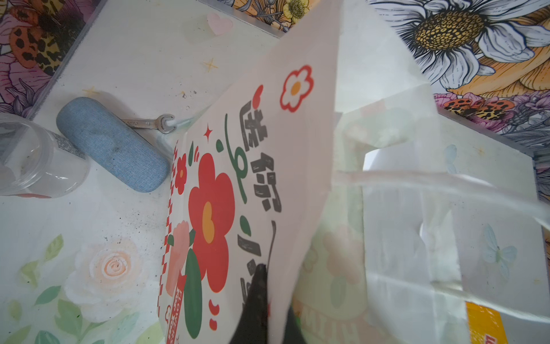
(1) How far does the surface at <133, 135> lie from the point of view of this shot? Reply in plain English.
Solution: The range from the camera to the surface at <133, 135> is 0.281 m.
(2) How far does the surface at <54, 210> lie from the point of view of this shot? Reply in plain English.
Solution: The range from the camera to the surface at <54, 210> is 0.268 m.
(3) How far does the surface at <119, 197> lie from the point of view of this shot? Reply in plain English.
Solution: The range from the camera to the surface at <119, 197> is 0.290 m.
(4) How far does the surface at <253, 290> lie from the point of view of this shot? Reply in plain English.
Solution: The range from the camera to the surface at <253, 290> is 0.076 m.
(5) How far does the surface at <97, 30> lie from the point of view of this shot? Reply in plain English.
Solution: The range from the camera to the surface at <97, 30> is 0.333 m.
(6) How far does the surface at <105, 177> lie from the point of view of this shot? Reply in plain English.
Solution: The range from the camera to the surface at <105, 177> is 0.291 m.
